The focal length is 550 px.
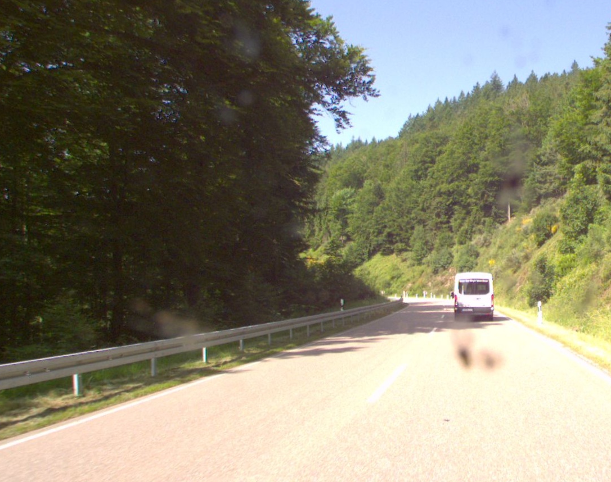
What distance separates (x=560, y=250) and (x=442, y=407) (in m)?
39.1

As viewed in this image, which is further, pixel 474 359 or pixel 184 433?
pixel 474 359

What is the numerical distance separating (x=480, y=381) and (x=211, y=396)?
14.1 feet

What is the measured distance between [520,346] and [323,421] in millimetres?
8996

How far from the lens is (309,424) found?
6563 millimetres

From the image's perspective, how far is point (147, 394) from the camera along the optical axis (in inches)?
393

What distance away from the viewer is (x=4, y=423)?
7.96 meters

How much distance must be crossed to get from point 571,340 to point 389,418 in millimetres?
10291

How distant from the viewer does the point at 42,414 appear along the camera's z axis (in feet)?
27.8

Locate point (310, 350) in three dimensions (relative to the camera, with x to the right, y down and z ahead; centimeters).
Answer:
(25, 302, 1572)

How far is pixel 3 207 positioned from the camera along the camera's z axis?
85.7 ft

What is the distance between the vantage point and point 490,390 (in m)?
7.78

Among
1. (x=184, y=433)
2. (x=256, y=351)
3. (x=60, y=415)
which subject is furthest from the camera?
(x=256, y=351)

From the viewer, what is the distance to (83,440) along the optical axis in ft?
22.6

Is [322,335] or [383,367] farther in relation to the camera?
[322,335]

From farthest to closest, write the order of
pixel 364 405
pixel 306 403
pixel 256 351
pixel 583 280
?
pixel 583 280
pixel 256 351
pixel 306 403
pixel 364 405

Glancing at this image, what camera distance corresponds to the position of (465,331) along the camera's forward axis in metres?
19.7

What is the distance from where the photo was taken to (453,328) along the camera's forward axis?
21.6 metres

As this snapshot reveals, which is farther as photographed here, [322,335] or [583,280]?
[583,280]

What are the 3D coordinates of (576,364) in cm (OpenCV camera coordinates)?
(537, 244, 984)

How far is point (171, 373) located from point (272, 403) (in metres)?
4.54

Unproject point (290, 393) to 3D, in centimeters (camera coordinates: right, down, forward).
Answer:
(-18, 237, 890)

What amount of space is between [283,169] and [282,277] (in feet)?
139
